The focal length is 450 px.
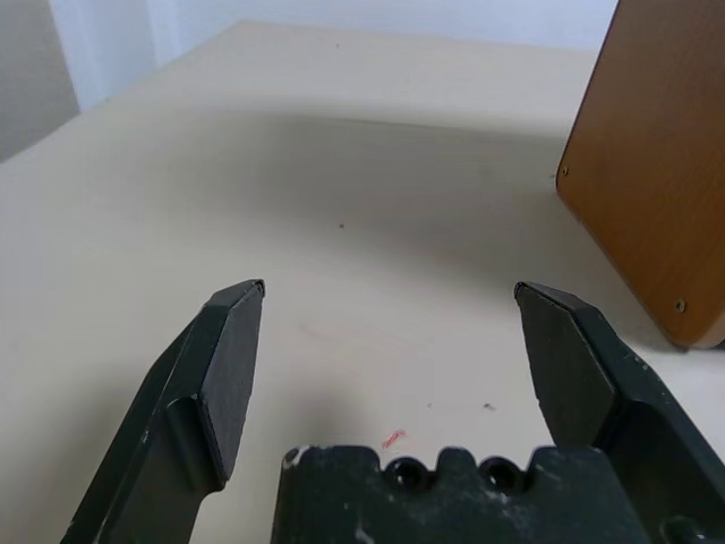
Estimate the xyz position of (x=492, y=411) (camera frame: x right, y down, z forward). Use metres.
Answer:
(0.044, 0.047, 0.150)

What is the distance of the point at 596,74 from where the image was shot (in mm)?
253

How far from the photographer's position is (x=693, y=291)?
185mm

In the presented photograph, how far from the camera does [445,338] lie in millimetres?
176

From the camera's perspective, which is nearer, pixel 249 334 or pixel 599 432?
pixel 599 432

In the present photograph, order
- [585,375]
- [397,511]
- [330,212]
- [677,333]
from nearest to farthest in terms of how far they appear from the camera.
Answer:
[397,511]
[585,375]
[677,333]
[330,212]

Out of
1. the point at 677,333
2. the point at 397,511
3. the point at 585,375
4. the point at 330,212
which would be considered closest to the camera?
the point at 397,511

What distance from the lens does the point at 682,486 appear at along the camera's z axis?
0.063 meters

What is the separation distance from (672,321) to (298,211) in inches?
7.44

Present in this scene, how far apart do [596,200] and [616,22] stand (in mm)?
95

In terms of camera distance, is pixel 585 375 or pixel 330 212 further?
pixel 330 212

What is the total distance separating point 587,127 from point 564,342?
221mm

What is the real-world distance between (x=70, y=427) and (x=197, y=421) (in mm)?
94

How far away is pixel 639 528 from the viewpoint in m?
0.054

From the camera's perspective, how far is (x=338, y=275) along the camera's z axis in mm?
205

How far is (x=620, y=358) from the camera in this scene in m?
0.074

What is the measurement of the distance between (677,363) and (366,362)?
0.127 m

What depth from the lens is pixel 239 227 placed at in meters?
0.232

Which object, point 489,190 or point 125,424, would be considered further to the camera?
point 489,190

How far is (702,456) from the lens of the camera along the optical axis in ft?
0.201

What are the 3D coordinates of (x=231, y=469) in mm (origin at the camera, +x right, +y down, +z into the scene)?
(-23, 34, 77)

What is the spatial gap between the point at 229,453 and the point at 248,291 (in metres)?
0.033

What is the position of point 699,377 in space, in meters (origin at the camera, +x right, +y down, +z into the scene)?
(0.132, 0.041, 0.172)
